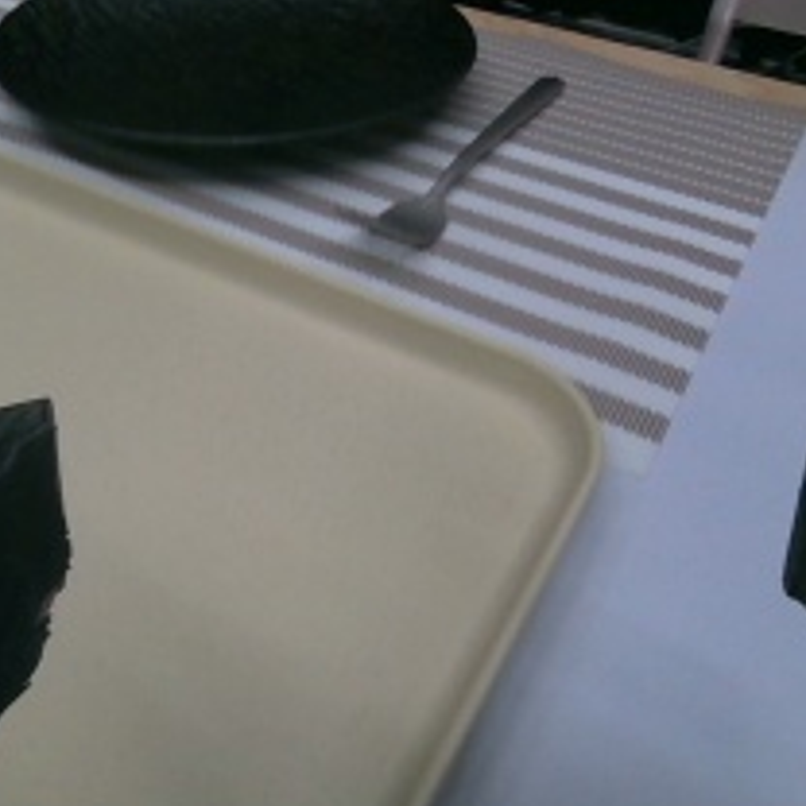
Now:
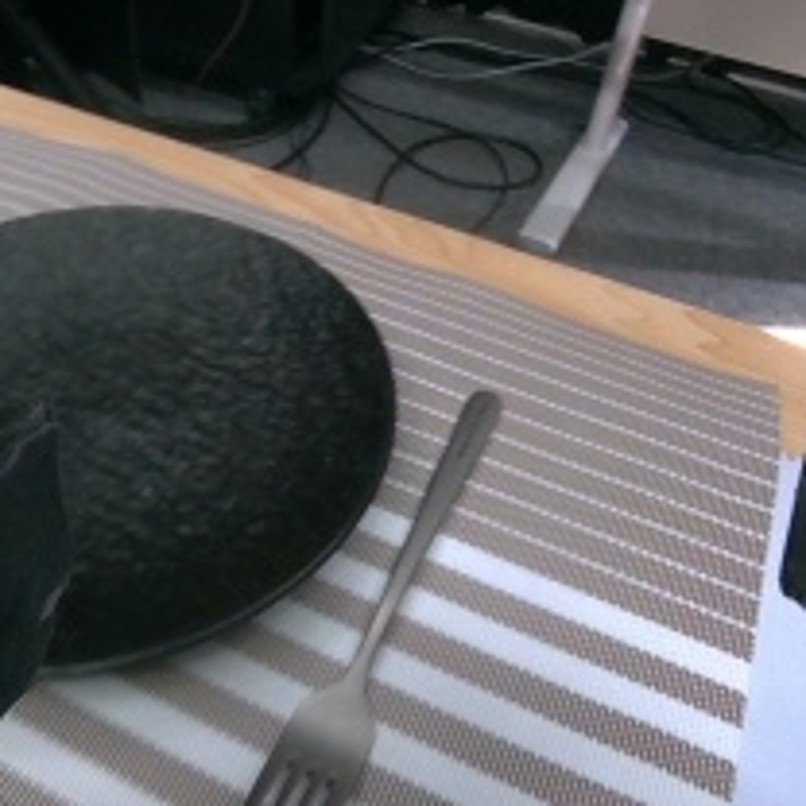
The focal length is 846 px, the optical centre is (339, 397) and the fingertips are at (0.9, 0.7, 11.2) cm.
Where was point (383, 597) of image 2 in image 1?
[452, 167]
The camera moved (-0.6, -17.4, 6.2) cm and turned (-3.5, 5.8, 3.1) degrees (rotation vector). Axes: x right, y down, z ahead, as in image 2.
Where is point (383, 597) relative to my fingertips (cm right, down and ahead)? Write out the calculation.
Same point in image 1: (452, 167)
Lens distortion: small
With the camera's turn undone = (452, 167) rotated by (3.5, -5.8, -3.1) degrees = (353, 109)
Parallax in y = 109 − 597 = -488 px
Pixels from centre = 109 − 397 = -288 px
Depth = (focal length × move down − pixels from centre × move ahead) ÷ parallax = (846 × (-17.4) − (-288) × 6.2) ÷ (-488) = (-14720.4 − (-1785.6)) ÷ (-488) = -12934.8 ÷ (-488) = 26.5 cm
Right of the camera = (x − centre x) × depth ÷ focal length = (383 − 339) × 26.5 ÷ 846 = 1.4 cm
Down from the camera = (y − centre y) × depth ÷ focal length = (597 − 397) × 26.5 ÷ 846 = 6.3 cm
From the fingertips = (right, down, depth) − fingertips = (1.4, 6.3, 26.5) − (0.9, 0.7, 11.2) = (0.5, 5.6, 15.3) cm
Is that point where the fingertips would close? no
